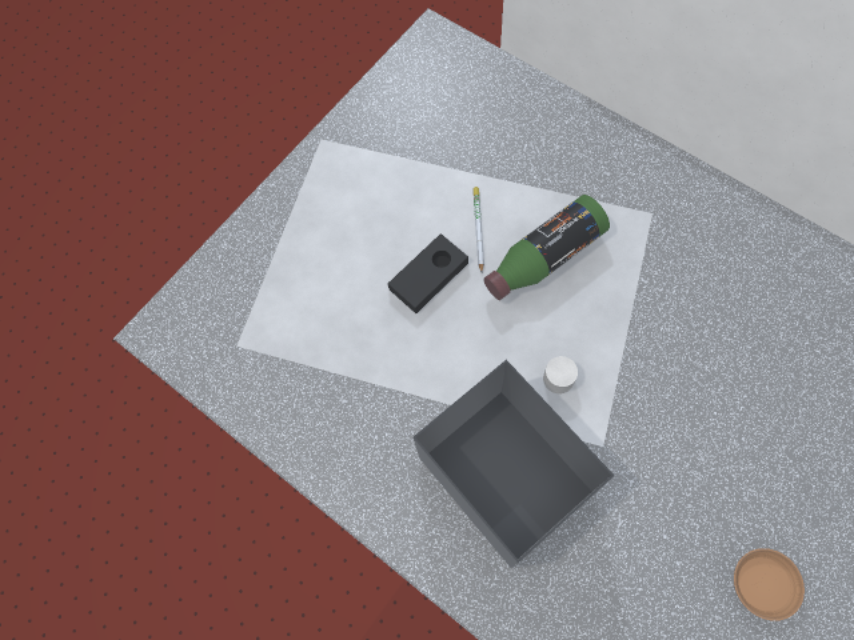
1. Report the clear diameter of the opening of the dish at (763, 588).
around 2.4 inches
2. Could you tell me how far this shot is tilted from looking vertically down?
around 21°
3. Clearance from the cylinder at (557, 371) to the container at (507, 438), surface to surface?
around 1.5 inches
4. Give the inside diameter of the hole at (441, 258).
around 0.8 inches
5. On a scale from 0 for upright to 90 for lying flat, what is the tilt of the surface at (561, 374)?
around 90°
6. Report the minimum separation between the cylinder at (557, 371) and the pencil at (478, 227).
around 5.1 inches
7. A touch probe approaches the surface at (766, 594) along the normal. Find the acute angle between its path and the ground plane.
around 90°
